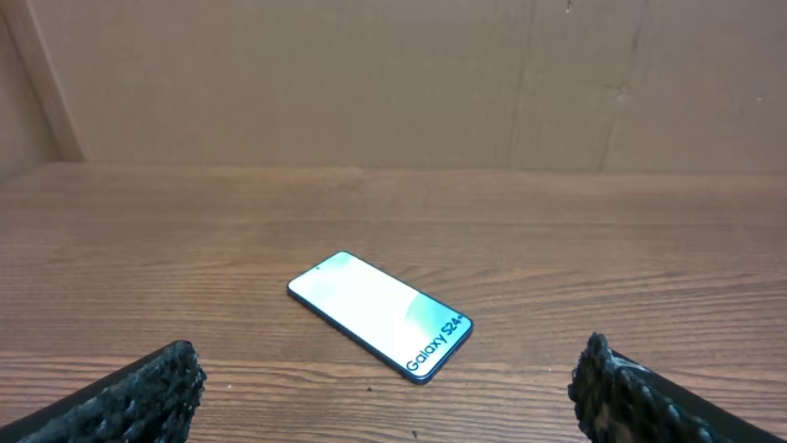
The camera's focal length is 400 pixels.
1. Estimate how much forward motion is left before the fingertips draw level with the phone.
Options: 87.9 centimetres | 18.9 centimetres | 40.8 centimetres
18.9 centimetres
